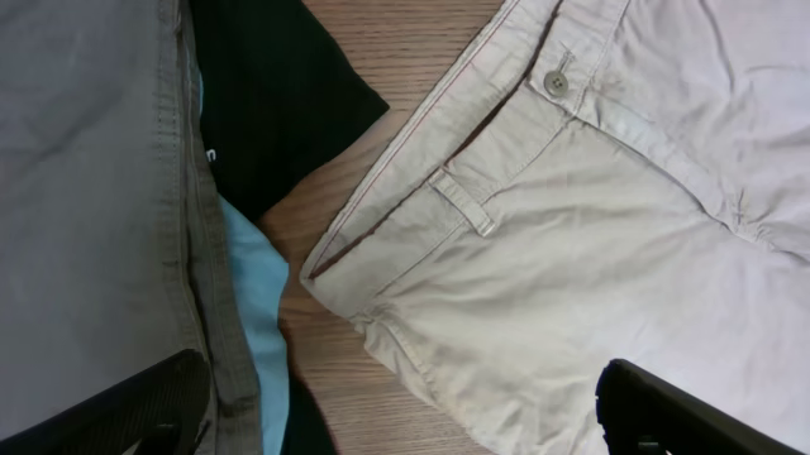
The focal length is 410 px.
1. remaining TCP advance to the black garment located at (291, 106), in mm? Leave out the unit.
199
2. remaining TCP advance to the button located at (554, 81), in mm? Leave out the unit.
223
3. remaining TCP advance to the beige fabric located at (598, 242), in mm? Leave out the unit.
194
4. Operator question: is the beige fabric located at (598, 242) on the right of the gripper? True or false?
true
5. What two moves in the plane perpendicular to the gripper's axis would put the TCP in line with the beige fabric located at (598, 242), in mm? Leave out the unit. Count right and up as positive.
(140, -68)
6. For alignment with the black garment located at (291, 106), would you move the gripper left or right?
left
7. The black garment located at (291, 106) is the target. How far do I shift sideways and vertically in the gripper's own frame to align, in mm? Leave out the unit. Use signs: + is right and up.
(-73, 27)
